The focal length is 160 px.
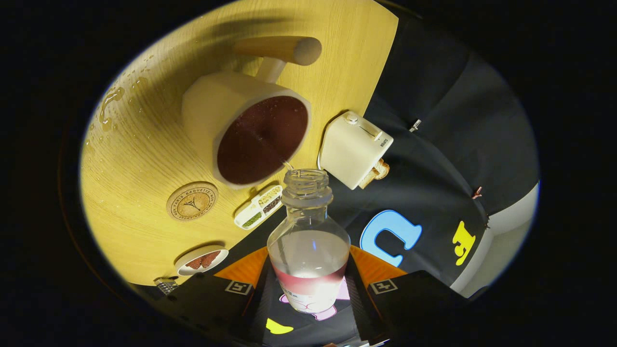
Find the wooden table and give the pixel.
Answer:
(144, 159)

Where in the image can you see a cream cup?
(241, 125)

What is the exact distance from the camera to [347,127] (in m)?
0.367

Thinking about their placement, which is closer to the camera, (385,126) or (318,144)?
(318,144)

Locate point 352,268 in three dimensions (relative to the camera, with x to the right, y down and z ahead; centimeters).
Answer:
(2.9, 7.4, 9.6)

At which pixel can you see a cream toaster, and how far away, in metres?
(355, 150), 0.362 metres

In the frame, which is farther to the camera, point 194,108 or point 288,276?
point 288,276

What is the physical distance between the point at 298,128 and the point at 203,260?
1.337 ft

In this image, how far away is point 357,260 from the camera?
10.3 cm

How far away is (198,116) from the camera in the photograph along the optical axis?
6.1cm

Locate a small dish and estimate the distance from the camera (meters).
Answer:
(201, 260), 0.263 meters

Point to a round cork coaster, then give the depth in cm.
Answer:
(192, 201), 18.0 cm

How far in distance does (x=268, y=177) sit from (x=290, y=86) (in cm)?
17.4

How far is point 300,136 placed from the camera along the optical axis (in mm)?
120

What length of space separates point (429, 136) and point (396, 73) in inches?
20.54

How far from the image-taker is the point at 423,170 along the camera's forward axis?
78.3 cm

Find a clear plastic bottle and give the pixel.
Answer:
[308, 250]

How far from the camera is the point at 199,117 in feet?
0.201

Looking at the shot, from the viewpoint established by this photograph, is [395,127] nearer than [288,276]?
No

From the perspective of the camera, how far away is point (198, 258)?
248mm

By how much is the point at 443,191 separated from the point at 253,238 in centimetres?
109.1

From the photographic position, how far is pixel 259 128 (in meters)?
0.118

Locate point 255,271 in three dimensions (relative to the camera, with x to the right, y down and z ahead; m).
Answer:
(-0.040, 0.073, 0.087)
